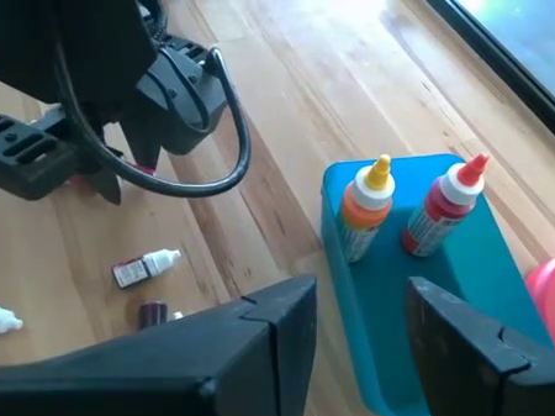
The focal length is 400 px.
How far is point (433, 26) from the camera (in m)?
0.536
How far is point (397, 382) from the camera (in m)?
0.305
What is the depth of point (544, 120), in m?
0.474
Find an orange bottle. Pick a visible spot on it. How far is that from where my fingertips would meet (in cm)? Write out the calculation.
Where the fingertips would meet: pixel (367, 289), depth ~ 10.9 cm
Orange bottle: pixel (365, 208), depth ~ 27.0 cm
Forward = object depth - fingertip depth = 27.0 - 10.9 = 16.1 cm
Right of the fingertips ~ 1.5 cm
Down from the fingertips ~ -2.8 cm
Straight-line distance = sqrt(forward**2 + right**2 + down**2) = sqrt(16.1**2 + 1.5**2 + (-2.8)**2) = 16.4 cm
